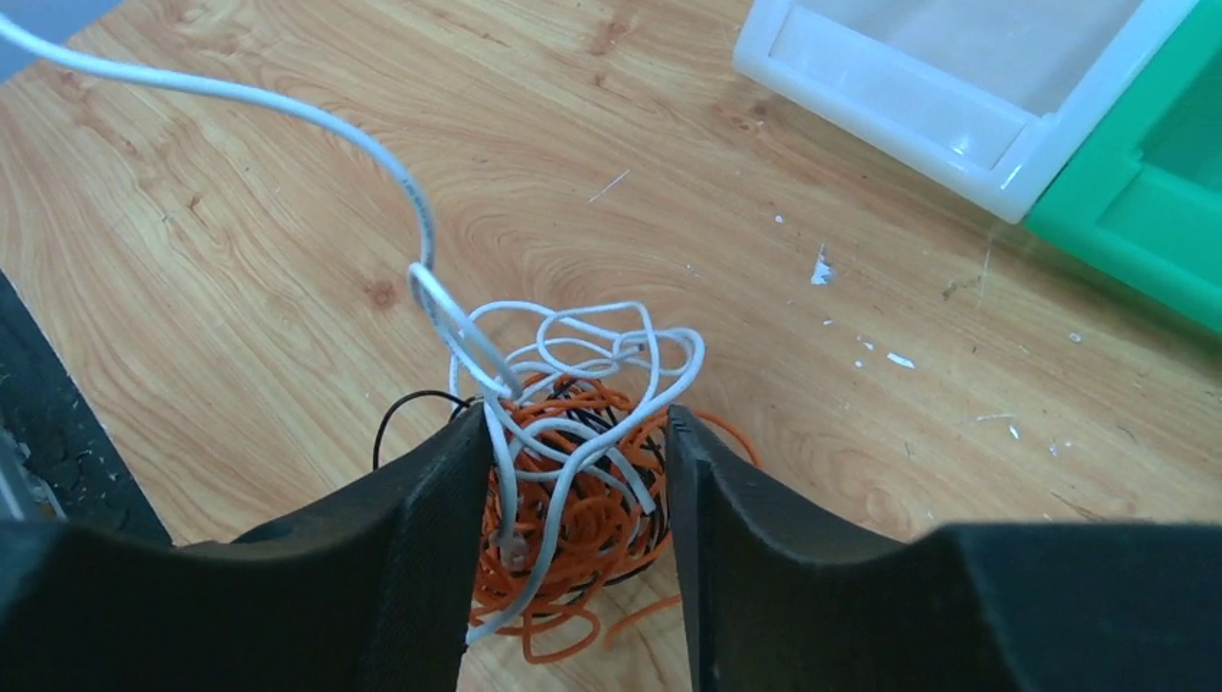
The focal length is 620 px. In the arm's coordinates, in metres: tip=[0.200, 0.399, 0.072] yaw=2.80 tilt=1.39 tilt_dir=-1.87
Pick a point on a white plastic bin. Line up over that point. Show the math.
White plastic bin: at (999, 108)
Where the gripper would land: (585, 431)
Error right in the image: about 0.126 m
Error up in the image: about 0.100 m
Image right, in the arm's axes = (cos(yaw), sin(yaw)) = (cos(2.80), sin(2.80)) = (-0.942, 0.335)
Image up, in the arm's axes = (-sin(yaw), cos(yaw)) = (-0.335, -0.942)
Move = error right * image right + error up * image up = 0.126 * (-0.942, 0.335) + 0.100 * (-0.335, -0.942) = (-0.152, -0.052) m
Goal = tip + move = (0.200, 0.399) + (-0.152, -0.052) = (0.048, 0.347) m
Length of the move = sqrt((-0.152)^2 + (-0.052)^2) = 0.161 m
Lined up before moving (within 0.02 m)? 0.161 >= 0.02, so no
